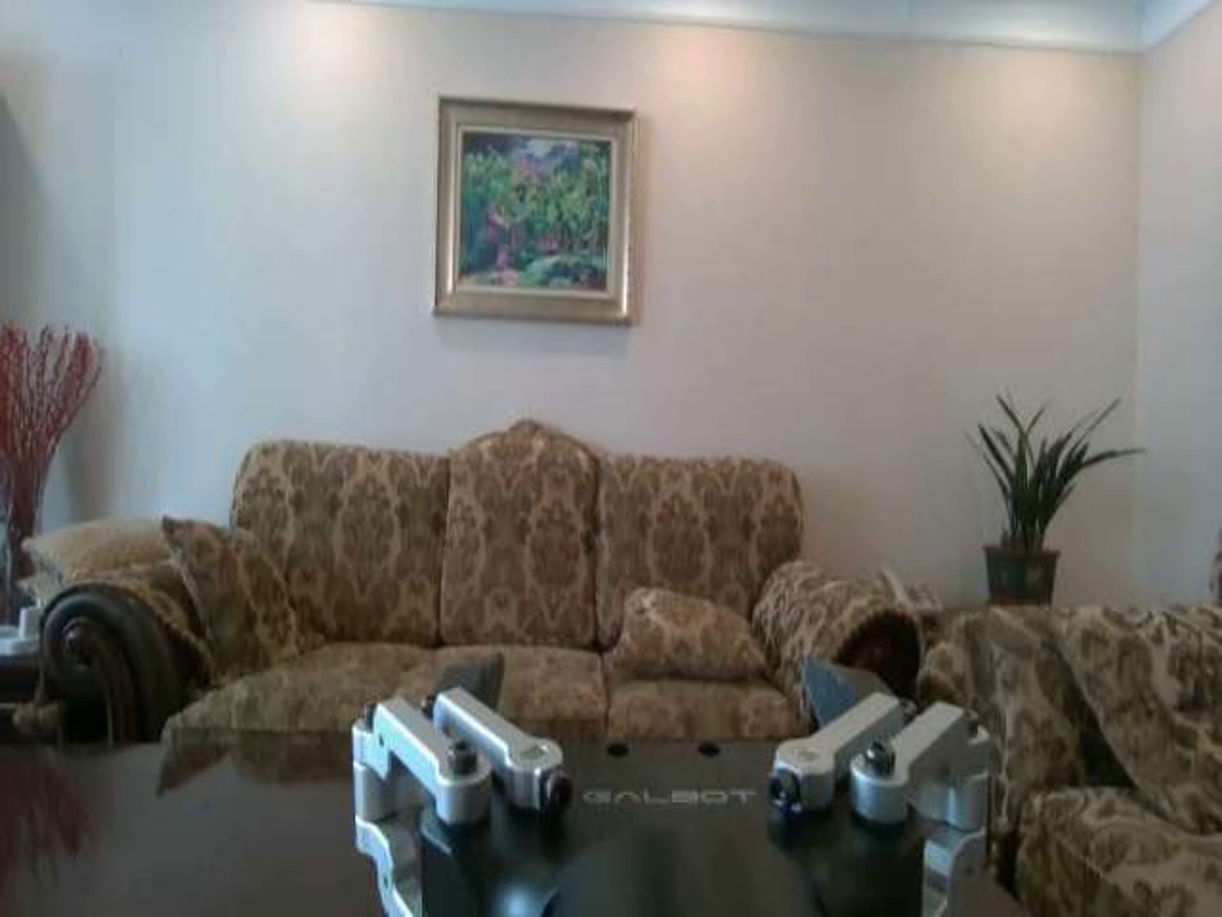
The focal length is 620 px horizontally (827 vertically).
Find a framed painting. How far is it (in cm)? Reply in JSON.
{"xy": [531, 176], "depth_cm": 248.0}
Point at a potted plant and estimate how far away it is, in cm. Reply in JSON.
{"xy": [1037, 469], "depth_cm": 235.1}
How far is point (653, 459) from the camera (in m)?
2.291
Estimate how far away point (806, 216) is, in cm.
254.4
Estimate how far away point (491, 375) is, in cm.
248.7
